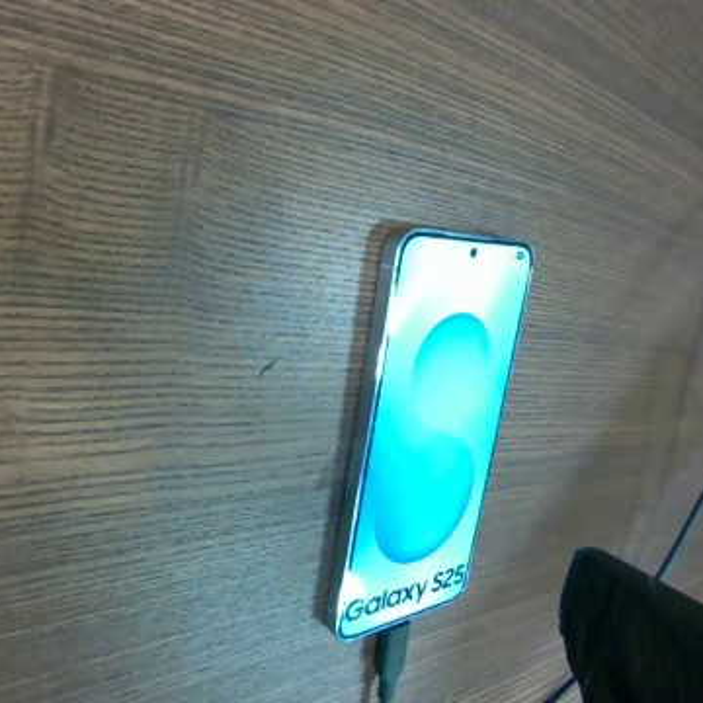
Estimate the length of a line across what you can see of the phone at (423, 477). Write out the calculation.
True size ≈ 14.3 cm
Opposite edges: (401, 619), (461, 235)
Size in pixels = √((461 − 401)² + (619 − 235)²) = 389 px
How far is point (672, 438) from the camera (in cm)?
37.4
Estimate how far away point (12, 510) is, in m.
0.149
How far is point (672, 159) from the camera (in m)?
0.291
